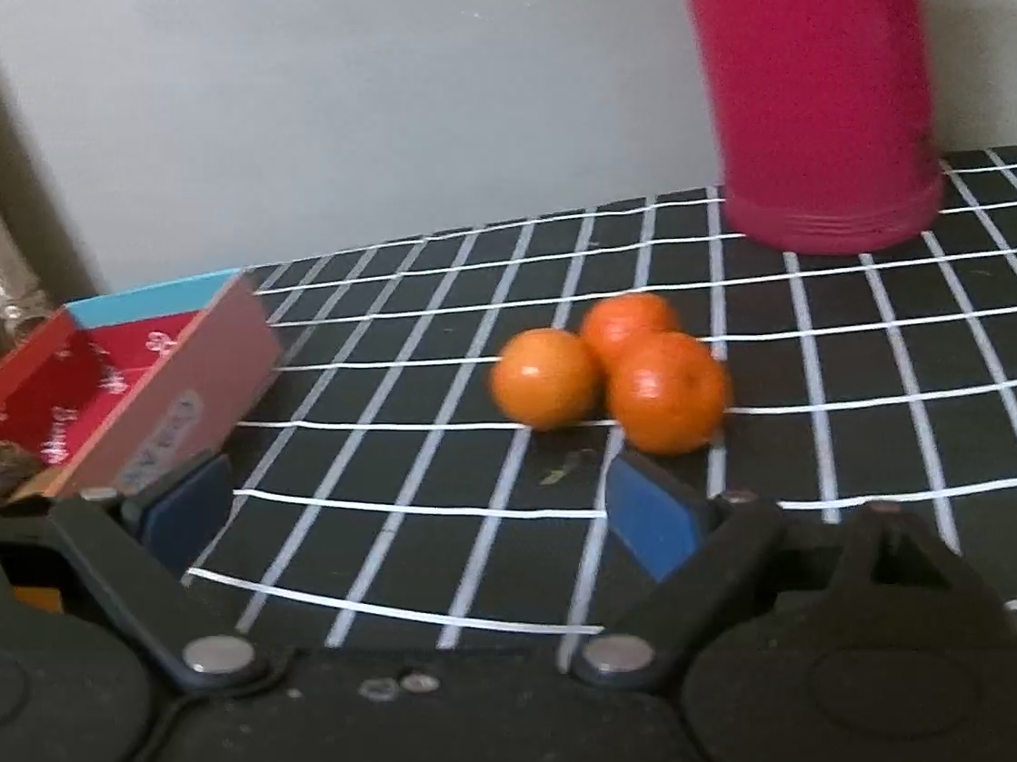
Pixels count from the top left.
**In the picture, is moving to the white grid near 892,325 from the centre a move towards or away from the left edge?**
away from

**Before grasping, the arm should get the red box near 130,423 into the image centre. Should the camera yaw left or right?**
left

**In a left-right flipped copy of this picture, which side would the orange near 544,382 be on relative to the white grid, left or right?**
right

